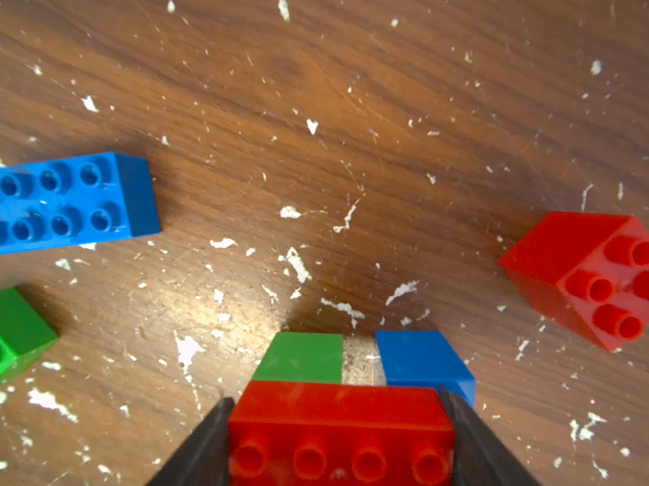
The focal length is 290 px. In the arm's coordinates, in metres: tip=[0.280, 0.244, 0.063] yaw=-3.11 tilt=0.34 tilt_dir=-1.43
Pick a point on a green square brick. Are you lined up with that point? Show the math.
Green square brick: pixel (304, 356)
Going straight down, the gripper lands at: (331, 415)
Offset right in the picture ~ -0.012 m
Offset up in the picture ~ 0.009 m
Picture right, in the arm's axes = (cos(yaw), sin(yaw)) = (cos(-3.11), sin(-3.11)) = (-1.000, -0.032)
Picture up, in the arm's axes = (-sin(yaw), cos(yaw)) = (0.032, -1.000)
Move = offset right * picture right + offset up * picture up = -0.012 * (-1.000, -0.032) + 0.009 * (0.032, -1.000) = (0.012, -0.009) m
Target = tip + move = (0.280, 0.244) + (0.012, -0.009) = (0.292, 0.235) m
Length of the move = sqrt(0.012**2 + (-0.009)**2) = 0.015 m
Lined up (within 0.02 m)? 0.015 < 0.02, so yes
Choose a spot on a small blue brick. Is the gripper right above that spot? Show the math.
Small blue brick: pixel (420, 360)
Going straight down, the gripper lands at: (331, 415)
Offset right in the picture ~ 0.034 m
Offset up in the picture ~ 0.008 m
Picture right, in the arm's axes = (cos(yaw), sin(yaw)) = (cos(-3.11), sin(-3.11)) = (-1.000, -0.032)
Picture up, in the arm's axes = (-sin(yaw), cos(yaw)) = (0.032, -1.000)
Move = offset right * picture right + offset up * picture up = 0.034 * (-1.000, -0.032) + 0.008 * (0.032, -1.000) = (-0.034, -0.009) m
Target = tip + move = (0.280, 0.244) + (-0.034, -0.009) = (0.246, 0.235) m
Length of the move = sqrt((-0.034)**2 + (-0.009)**2) = 0.035 m
Lined up (within 0.02 m)? 0.035 >= 0.02, so no
